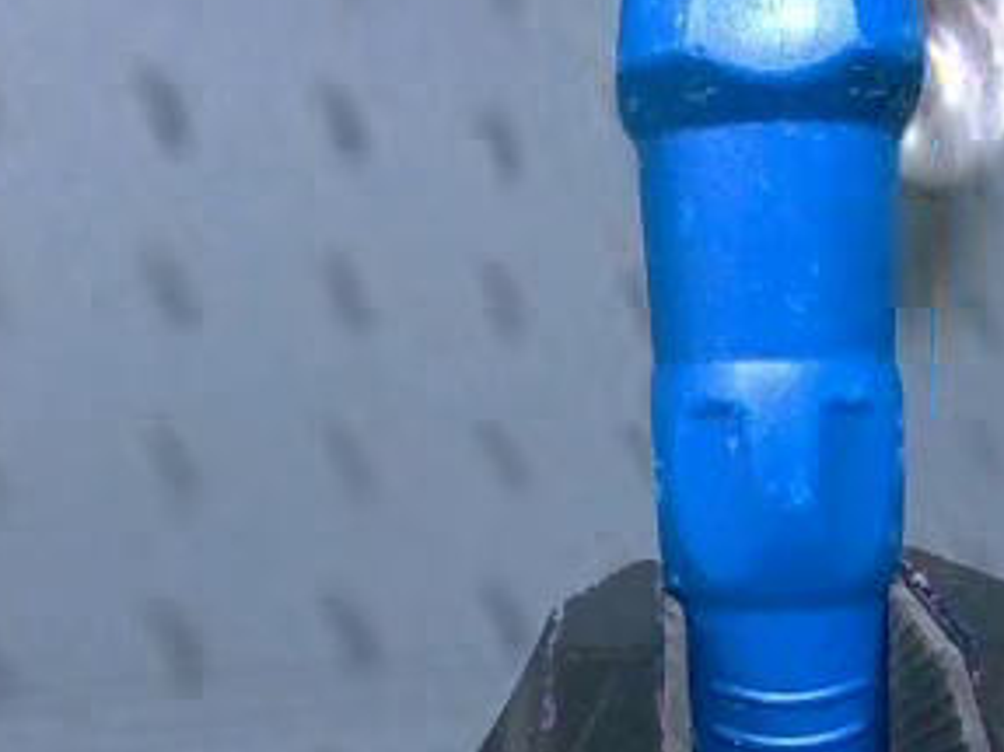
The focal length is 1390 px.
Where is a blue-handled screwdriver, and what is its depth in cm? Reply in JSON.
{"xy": [771, 19], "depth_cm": 8.8}
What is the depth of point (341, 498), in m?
0.226
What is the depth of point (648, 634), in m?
0.088
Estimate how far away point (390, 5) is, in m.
0.227
